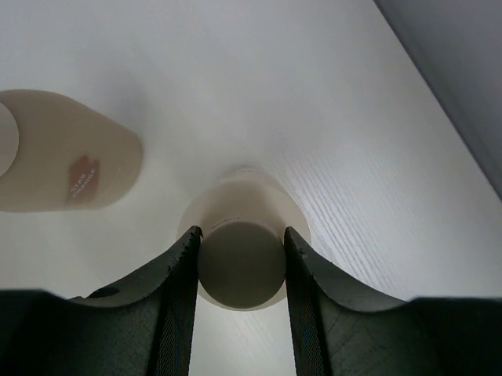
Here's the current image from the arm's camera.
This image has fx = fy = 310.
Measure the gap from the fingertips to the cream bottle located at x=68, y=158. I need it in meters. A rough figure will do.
The distance from the fingertips to the cream bottle located at x=68, y=158 is 0.12 meters.
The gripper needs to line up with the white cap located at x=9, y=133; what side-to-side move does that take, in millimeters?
To line the gripper up with the white cap located at x=9, y=133, it needs to move 115 millimeters left.
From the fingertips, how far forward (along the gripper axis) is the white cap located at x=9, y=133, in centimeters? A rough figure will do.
The gripper's remaining advance to be level with the white cap located at x=9, y=133 is 4 centimeters.
